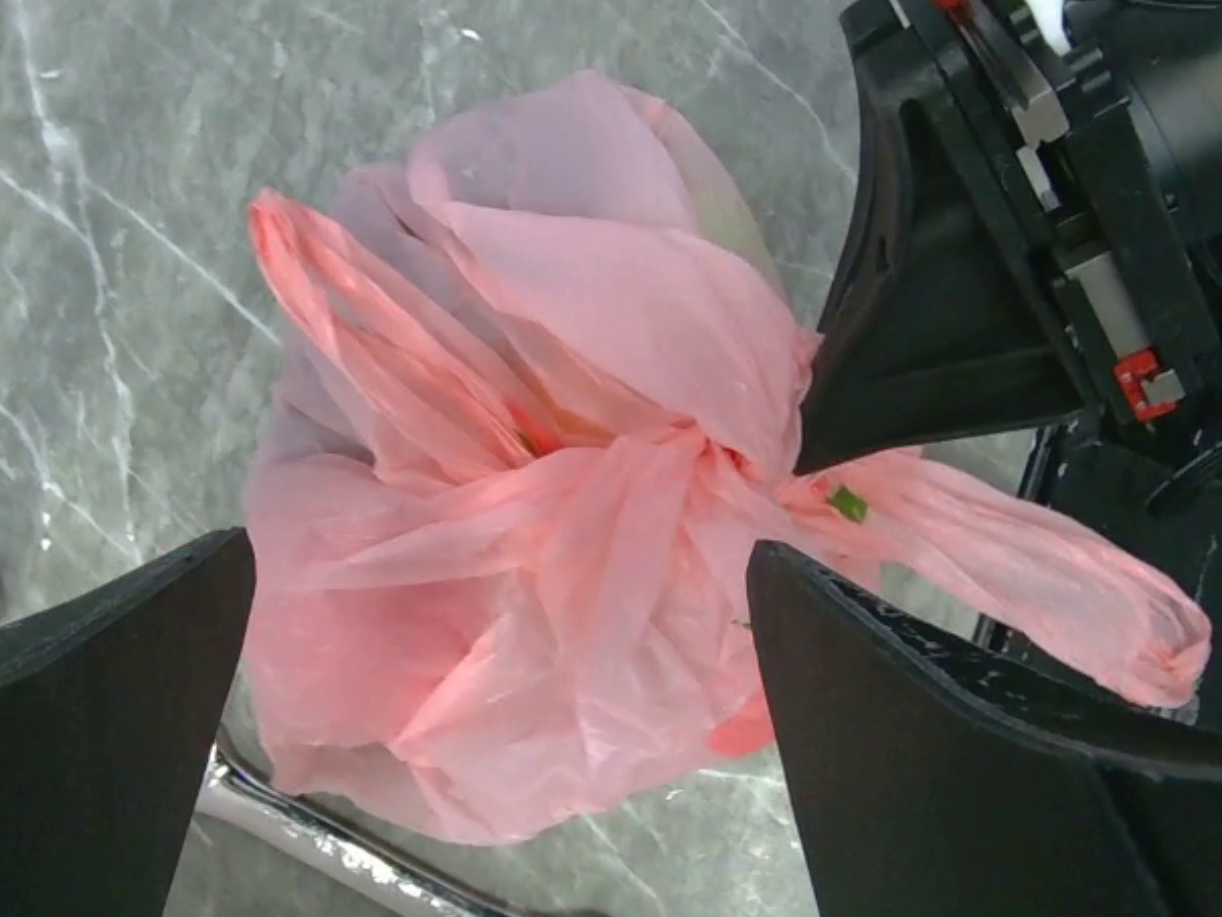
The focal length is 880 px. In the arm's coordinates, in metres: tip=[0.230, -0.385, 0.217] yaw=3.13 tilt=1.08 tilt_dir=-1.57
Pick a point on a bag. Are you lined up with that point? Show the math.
Bag: at (520, 478)
Going straight down, the gripper lands at: (520, 581)
Error right in the picture ≈ 0.000 m
Error up in the picture ≈ 0.027 m
Picture right, in the arm's axes = (cos(yaw), sin(yaw)) = (cos(3.13), sin(3.13)) = (-1.000, 0.012)
Picture up, in the arm's axes = (-sin(yaw), cos(yaw)) = (-0.012, -1.000)
Move = error right · picture right + error up · picture up = 0.000 · (-1.000, 0.012) + 0.027 · (-0.012, -1.000) = (0.000, -0.027) m
Goal = tip + move = (0.230, -0.385) + (0.000, -0.027) = (0.230, -0.412) m
Length of the move = √(0.000² + (-0.027)²) = 0.027 m
Lined up (within 0.02 m)? 0.027 ≥ 0.02, so no
